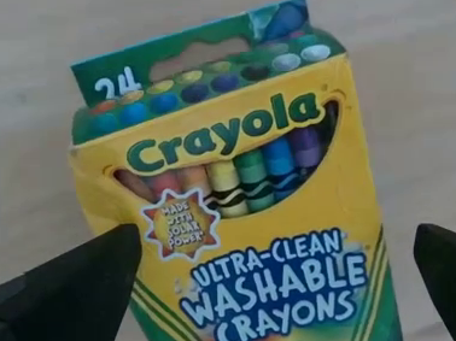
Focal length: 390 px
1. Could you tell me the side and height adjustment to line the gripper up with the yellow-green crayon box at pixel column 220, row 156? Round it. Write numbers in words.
Two centimetres to the left and three centimetres up
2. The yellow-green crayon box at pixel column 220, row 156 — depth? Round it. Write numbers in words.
Ten centimetres
